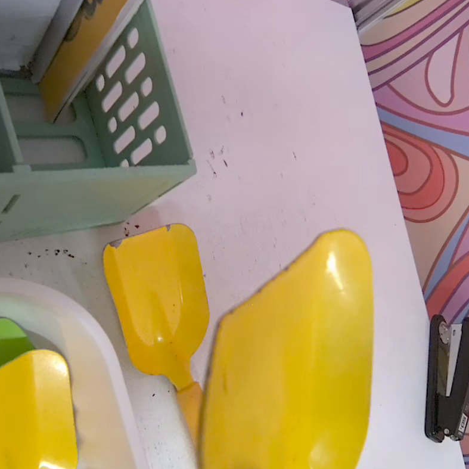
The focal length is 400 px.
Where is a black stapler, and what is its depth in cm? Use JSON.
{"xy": [446, 392], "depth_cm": 50.8}
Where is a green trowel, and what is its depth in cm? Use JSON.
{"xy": [2, 340], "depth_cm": 20.0}
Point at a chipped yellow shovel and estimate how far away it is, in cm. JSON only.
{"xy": [5, 417], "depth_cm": 18.2}
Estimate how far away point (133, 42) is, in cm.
21.3
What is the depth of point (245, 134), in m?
0.366
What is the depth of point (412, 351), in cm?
50.8
